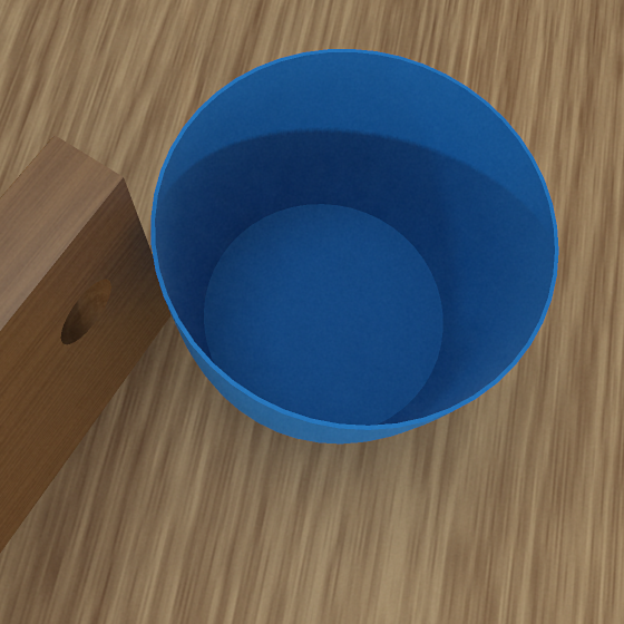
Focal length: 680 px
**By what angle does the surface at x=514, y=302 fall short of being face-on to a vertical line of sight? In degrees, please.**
88

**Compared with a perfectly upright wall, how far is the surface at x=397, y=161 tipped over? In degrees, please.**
5

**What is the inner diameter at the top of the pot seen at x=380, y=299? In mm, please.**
132

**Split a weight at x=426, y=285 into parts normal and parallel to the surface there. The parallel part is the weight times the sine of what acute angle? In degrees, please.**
0

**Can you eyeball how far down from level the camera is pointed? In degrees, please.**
73

